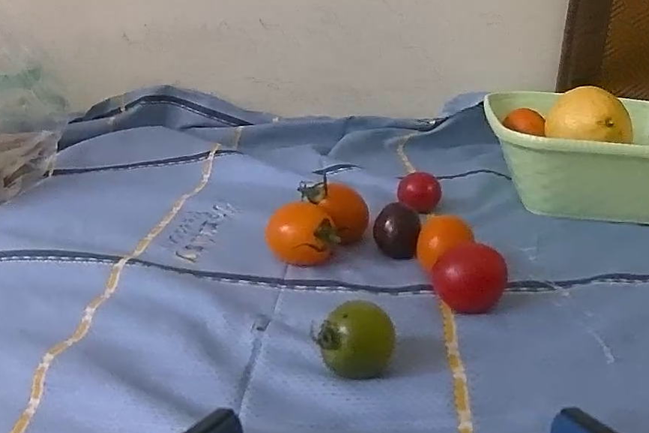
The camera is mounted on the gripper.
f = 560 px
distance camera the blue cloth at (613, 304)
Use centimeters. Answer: about 24.6 centimeters
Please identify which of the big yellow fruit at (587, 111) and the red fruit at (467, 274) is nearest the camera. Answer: the red fruit
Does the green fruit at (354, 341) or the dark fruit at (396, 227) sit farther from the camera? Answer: the dark fruit
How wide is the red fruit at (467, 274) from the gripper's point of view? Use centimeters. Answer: about 3.0 centimeters
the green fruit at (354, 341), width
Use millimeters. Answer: about 26 millimeters
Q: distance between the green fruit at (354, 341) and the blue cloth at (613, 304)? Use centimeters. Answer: about 12.8 centimeters
